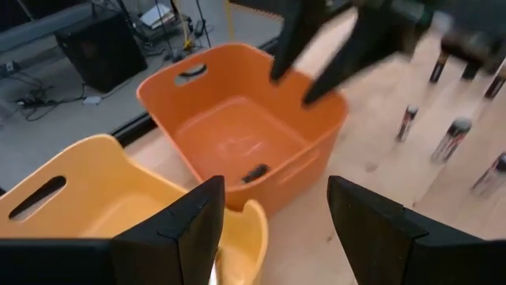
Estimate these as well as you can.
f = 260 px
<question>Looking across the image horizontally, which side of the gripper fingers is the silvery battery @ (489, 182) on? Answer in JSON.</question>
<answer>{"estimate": "right"}</answer>
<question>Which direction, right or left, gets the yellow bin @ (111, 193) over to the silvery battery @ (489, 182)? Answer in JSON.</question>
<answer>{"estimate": "right"}</answer>
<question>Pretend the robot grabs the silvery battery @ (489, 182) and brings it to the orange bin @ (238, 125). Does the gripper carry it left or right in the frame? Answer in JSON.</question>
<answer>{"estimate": "left"}</answer>
